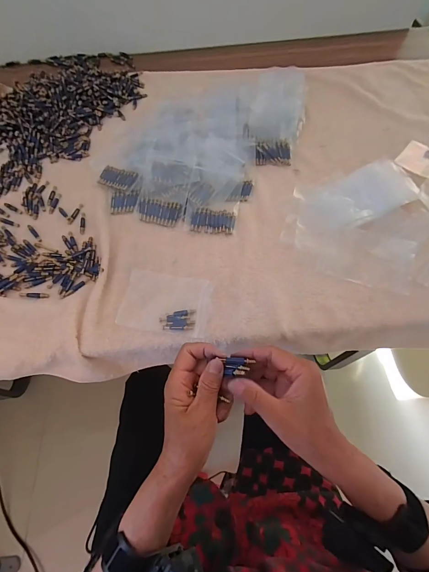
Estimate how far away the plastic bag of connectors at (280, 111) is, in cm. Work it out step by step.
Edges: (279, 69), (276, 165)
Actual size: about 17.1 cm
Size in pixels = sqrt((279 - 276)^2 + (165 - 69)^2) = 96 px
Focal length: about 300 px
Depth = focal length * actual size / size in pixels = 300 * 17.1 / 96 = 53.4 cm
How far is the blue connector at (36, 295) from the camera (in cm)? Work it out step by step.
Edges: (19, 295), (49, 296)
Actual size: about 4.1 cm
Size in pixels = sqrt((49 - 19)^2 + (296 - 295)^2) = 30 px
Depth = focal length * actual size / size in pixels = 300 * 4.1 / 30 = 41.0 cm
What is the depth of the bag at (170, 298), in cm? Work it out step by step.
Edges: (121, 302), (209, 316)
Actual size: about 11.7 cm
Size in pixels = sqrt((209 - 121)^2 + (316 - 302)^2) = 89 px
Depth = focal length * actual size / size in pixels = 300 * 11.7 / 89 = 39.4 cm
